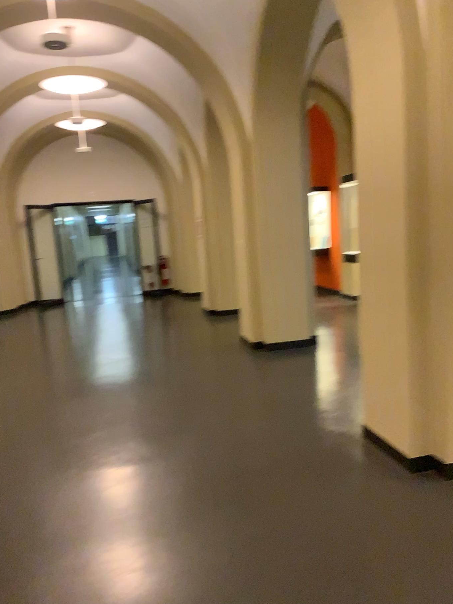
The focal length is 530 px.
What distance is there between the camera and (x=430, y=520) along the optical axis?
97.8 inches

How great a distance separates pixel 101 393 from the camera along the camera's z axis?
15.7ft

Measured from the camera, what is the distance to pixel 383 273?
3.13 meters

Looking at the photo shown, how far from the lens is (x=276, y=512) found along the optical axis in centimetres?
266

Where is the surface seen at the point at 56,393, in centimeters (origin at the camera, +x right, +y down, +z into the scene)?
(-154, 83, 484)

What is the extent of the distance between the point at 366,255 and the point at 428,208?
0.74 meters

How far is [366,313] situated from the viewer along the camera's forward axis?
345 cm

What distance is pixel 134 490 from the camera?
2979 millimetres

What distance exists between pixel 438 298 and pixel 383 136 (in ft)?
3.26

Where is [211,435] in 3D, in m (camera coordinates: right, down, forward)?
(-0.10, 0.93, 3.69)

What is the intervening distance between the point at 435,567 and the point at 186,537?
1091mm

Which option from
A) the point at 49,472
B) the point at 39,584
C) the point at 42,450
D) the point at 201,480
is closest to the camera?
the point at 39,584

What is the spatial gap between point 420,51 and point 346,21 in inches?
19.7

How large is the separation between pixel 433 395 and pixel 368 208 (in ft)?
3.91

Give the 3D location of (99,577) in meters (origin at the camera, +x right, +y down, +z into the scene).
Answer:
(-0.54, 1.17, 2.25)

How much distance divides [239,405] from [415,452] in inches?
63.1

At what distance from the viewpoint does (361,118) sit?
10.4 ft

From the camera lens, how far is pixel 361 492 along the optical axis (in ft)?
9.15

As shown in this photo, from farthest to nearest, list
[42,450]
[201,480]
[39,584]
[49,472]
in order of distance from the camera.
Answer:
[42,450], [49,472], [201,480], [39,584]

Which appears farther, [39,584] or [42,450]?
[42,450]

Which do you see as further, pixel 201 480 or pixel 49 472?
pixel 49 472

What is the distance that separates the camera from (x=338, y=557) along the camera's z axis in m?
2.27

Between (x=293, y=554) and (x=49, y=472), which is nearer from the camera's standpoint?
(x=293, y=554)
